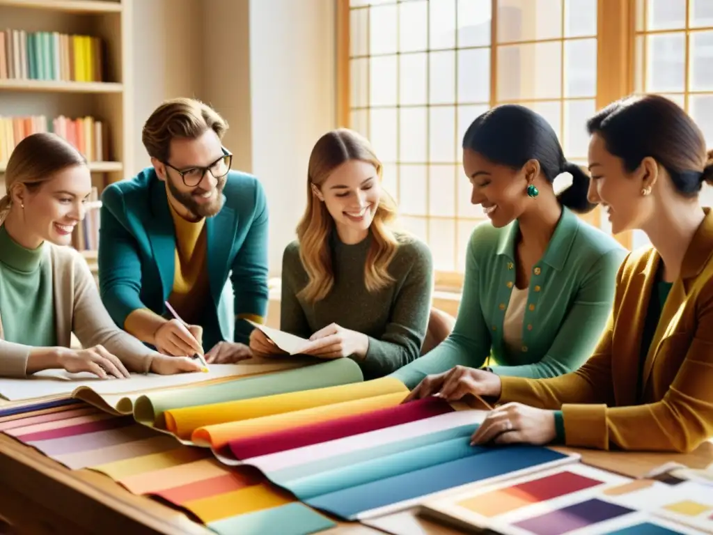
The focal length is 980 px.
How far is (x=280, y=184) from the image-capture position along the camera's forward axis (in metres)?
5.03

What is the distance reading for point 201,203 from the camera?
106 inches

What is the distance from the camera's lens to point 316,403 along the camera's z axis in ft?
5.70

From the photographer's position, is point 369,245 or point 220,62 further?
point 220,62

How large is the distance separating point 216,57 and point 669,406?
156 inches

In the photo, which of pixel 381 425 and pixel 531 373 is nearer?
pixel 381 425

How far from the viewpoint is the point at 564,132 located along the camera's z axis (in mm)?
4438

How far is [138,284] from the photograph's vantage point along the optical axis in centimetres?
271

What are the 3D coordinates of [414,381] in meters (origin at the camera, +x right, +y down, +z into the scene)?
(0.12, 0.24, 2.03)

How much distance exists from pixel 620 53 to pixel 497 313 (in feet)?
7.63

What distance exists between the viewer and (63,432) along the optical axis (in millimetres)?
1656

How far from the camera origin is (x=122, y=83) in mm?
4598

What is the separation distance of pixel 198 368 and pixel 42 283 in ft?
1.91

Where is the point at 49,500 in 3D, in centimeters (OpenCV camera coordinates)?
(-45, 34, 144)

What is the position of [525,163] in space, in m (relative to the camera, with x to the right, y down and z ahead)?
(0.36, -0.22, 2.05)

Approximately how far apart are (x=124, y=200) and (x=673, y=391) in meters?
1.71

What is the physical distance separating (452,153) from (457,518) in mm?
3784

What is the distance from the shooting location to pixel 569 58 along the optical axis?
435 centimetres

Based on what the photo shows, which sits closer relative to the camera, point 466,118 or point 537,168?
point 537,168

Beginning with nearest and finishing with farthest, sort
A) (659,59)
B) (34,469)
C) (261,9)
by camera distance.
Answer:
(34,469) → (659,59) → (261,9)

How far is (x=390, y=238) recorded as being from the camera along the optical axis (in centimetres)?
243

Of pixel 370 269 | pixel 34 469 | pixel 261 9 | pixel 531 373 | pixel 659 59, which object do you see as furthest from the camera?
pixel 261 9

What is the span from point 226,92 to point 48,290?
2746mm
